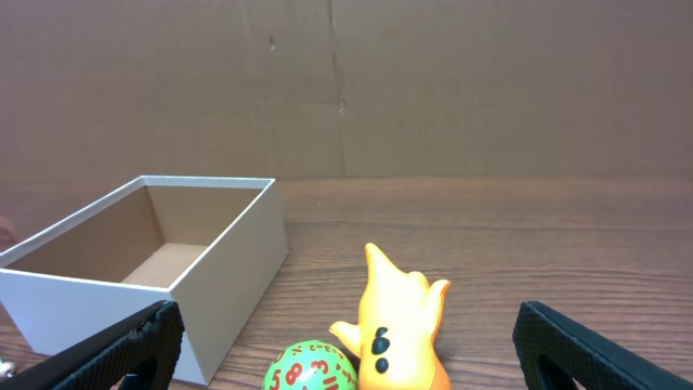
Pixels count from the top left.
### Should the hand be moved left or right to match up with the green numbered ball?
Left.

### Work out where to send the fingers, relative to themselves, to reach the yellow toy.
1.3 in right, 4.6 in down, 4.0 in forward.

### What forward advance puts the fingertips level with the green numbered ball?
3.3 in.

